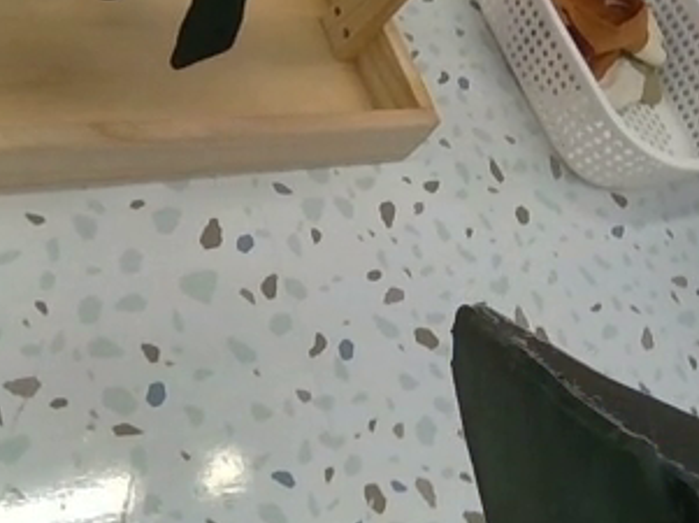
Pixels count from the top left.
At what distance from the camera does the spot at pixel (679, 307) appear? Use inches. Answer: 33.4 inches
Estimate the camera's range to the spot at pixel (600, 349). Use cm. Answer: 77.0 centimetres
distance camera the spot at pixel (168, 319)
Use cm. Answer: 57.5 centimetres
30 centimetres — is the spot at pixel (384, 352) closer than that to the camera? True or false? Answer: false
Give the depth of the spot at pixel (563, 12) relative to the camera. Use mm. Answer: 855 millimetres
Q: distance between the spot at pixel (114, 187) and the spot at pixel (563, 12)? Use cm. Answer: 47.7 centimetres
